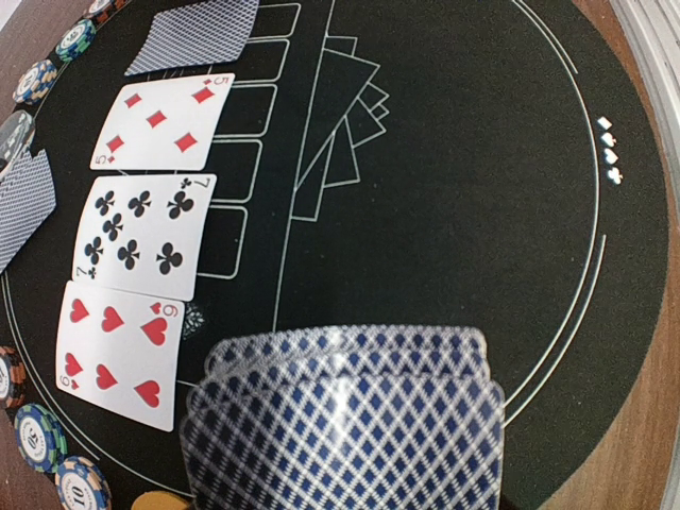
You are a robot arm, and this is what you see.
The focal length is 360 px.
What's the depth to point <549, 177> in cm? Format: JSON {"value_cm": 14.8}
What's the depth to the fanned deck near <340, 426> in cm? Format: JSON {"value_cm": 5.1}
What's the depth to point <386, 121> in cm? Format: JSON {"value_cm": 15.9}
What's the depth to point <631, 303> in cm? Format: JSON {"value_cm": 13.3}
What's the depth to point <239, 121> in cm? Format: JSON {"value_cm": 16.6}
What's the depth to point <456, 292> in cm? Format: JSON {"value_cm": 14.2}
